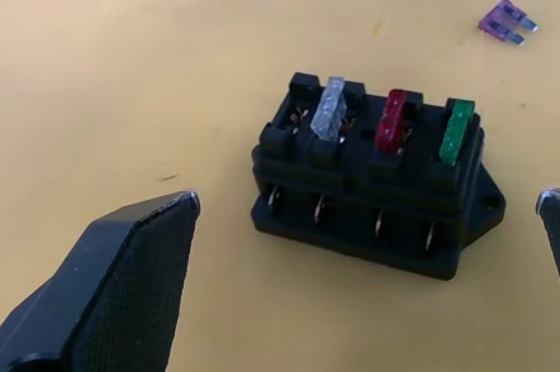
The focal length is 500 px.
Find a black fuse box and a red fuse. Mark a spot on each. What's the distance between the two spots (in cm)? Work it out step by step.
Black fuse box: at (404, 210), depth ≈ 13.2 cm
Red fuse: at (388, 134), depth ≈ 12.9 cm
Difference in the image plane ≈ 2.0 cm
Depth difference = 13.2 - 12.9 = 0.3 cm
Total distance = √(difference in the image plane² + depth difference²) = √(2.0² + 0.3²) = 2.0 cm
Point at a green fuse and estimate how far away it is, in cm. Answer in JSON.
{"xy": [464, 109], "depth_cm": 13.1}
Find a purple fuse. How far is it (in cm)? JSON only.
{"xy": [506, 17], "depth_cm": 20.9}
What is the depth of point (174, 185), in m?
0.174
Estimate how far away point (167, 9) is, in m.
0.244
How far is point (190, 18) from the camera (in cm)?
23.6
